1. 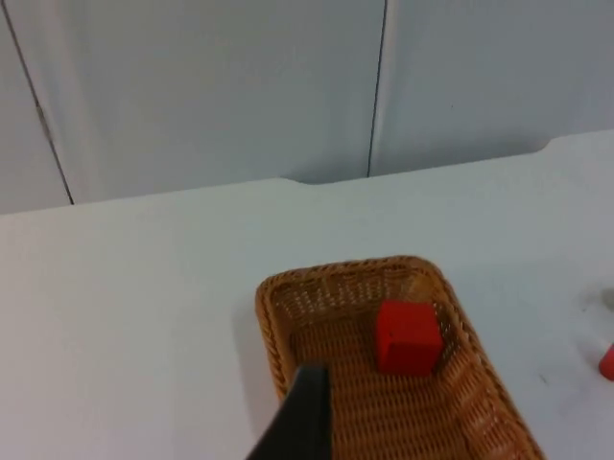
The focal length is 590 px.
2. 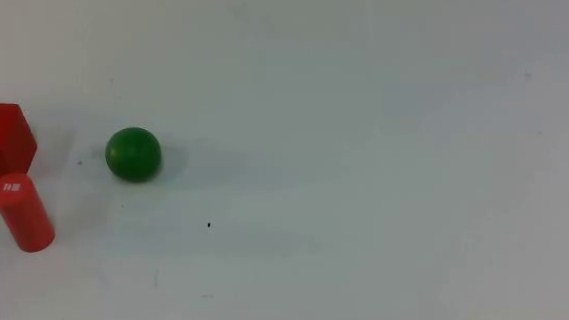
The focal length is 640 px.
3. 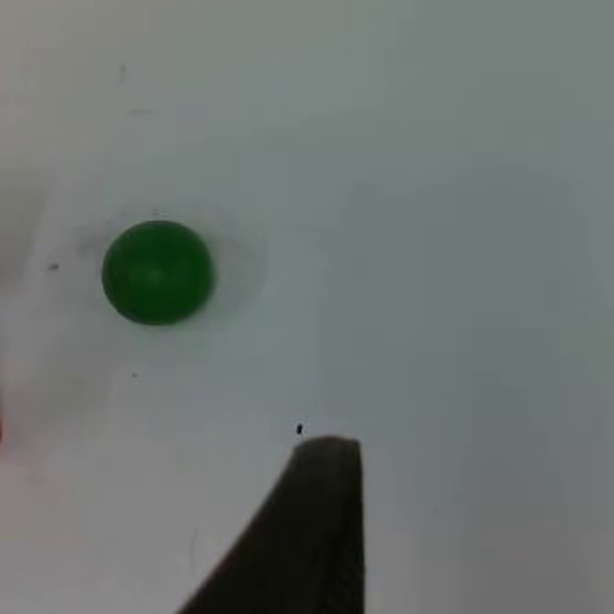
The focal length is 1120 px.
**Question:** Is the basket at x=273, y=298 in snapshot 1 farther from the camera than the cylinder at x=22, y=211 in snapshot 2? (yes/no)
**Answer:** yes

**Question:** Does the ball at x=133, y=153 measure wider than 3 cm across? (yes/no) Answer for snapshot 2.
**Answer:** yes

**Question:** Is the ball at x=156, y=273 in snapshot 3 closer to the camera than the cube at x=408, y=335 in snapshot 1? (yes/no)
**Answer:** yes

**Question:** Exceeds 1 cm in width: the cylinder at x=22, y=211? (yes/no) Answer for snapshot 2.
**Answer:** yes

